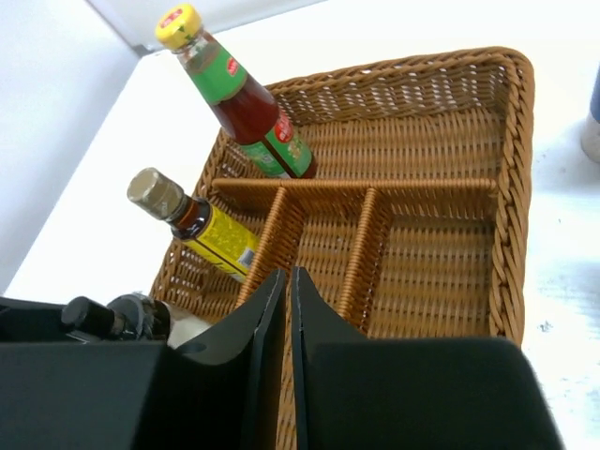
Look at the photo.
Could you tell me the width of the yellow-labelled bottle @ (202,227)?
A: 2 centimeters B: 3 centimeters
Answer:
B: 3 centimeters
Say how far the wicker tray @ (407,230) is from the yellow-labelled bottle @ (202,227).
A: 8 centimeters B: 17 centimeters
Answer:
B: 17 centimeters
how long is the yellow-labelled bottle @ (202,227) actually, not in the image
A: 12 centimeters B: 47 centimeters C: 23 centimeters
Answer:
A: 12 centimeters
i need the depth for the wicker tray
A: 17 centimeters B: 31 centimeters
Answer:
B: 31 centimeters
